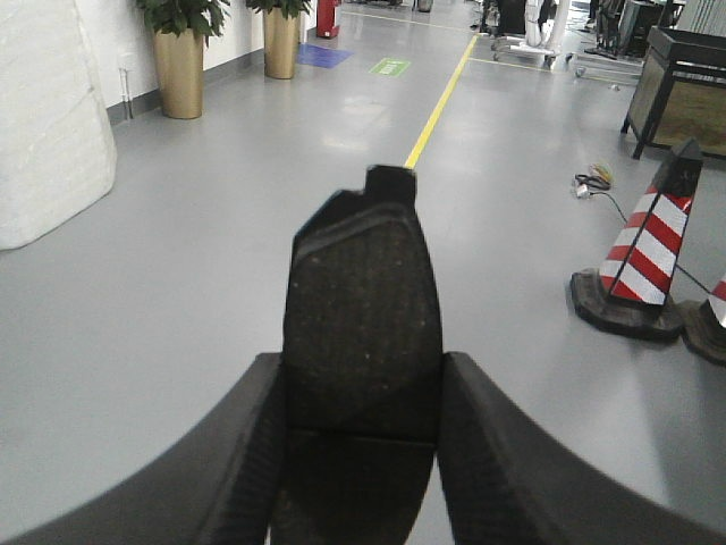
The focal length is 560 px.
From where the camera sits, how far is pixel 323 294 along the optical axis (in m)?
0.123

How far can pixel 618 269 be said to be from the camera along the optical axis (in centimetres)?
199.5

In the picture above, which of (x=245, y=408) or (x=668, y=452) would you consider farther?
(x=668, y=452)

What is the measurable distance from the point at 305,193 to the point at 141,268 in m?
0.925

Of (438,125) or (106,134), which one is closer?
(106,134)

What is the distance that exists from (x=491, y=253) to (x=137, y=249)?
1430 mm

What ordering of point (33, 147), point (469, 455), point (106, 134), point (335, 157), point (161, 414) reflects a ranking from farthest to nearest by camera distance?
point (335, 157), point (106, 134), point (33, 147), point (161, 414), point (469, 455)

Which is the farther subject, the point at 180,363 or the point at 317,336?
the point at 180,363

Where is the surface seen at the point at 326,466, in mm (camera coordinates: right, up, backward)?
(-8, -47, -125)

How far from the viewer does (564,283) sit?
7.396 ft

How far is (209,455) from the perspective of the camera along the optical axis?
85 mm

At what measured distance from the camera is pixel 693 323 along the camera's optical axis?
2.053m

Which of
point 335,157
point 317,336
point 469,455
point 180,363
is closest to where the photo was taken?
point 469,455

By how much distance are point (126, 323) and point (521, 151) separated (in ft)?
8.839

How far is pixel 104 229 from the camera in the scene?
7.347 feet

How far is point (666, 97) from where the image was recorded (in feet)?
11.487

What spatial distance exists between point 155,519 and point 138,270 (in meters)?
2.091

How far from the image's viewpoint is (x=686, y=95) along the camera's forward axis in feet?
11.368

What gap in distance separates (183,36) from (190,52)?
0.102 metres

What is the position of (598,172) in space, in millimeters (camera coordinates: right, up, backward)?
(1360, 488, -3265)

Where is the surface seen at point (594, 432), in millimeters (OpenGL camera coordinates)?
(649, -493, -1585)

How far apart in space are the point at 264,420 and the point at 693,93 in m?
4.050

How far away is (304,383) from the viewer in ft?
0.400
